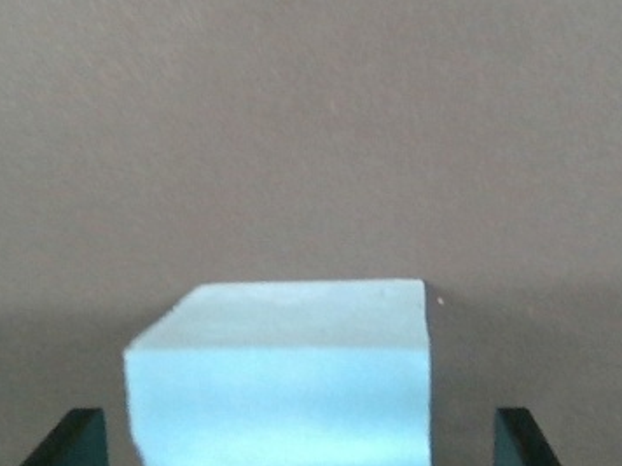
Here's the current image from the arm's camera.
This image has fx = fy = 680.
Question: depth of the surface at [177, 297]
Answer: 7.7 inches

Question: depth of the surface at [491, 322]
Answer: 7.5 inches

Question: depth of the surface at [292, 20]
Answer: 7.2 inches

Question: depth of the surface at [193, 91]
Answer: 7.4 inches

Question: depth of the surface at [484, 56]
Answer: 7.0 inches

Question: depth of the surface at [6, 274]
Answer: 7.8 inches

